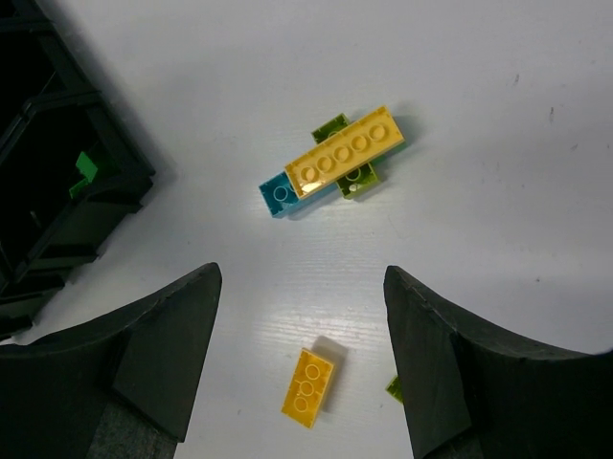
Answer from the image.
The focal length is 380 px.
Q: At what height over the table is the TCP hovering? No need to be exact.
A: The tips are 182 mm up.
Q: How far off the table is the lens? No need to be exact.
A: The camera is at 319 mm.
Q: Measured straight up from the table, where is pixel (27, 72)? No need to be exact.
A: It's 28 mm up.
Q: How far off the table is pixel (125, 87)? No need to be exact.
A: It's 0 mm up.
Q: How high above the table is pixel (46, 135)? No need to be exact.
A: It's 58 mm up.
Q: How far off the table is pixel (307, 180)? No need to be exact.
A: Its height is 33 mm.
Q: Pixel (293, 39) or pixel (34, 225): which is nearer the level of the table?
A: It's pixel (293, 39).
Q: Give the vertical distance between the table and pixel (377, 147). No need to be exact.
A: Its height is 29 mm.
